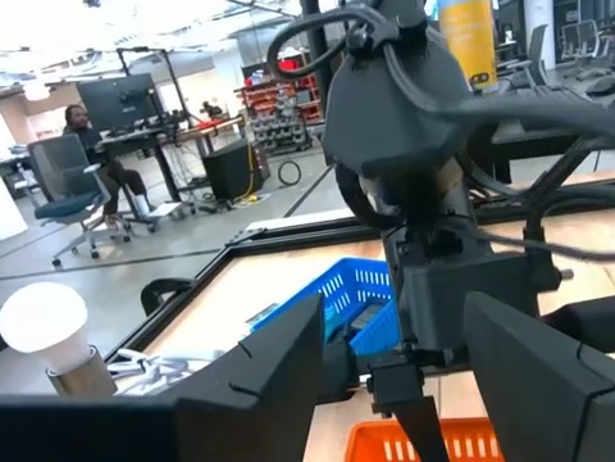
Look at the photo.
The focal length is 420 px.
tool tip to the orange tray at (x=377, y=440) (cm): 17.5
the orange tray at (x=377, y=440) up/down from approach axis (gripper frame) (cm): 14.7 down
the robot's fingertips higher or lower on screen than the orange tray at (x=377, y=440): higher
